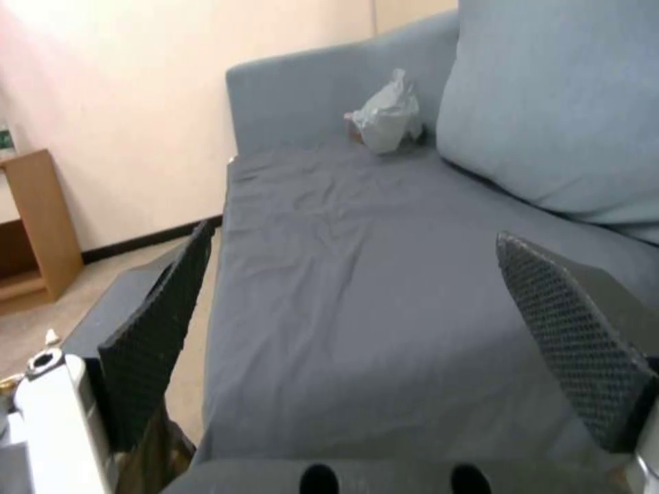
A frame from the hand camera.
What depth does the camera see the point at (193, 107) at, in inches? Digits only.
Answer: 59.3
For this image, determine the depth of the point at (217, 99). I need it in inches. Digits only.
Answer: 60.0
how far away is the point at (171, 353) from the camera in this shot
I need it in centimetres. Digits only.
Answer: 9.2
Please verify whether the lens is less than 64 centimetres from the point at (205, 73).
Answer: No
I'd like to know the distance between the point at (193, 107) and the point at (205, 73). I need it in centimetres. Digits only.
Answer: 12.5
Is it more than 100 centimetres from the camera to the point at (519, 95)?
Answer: No
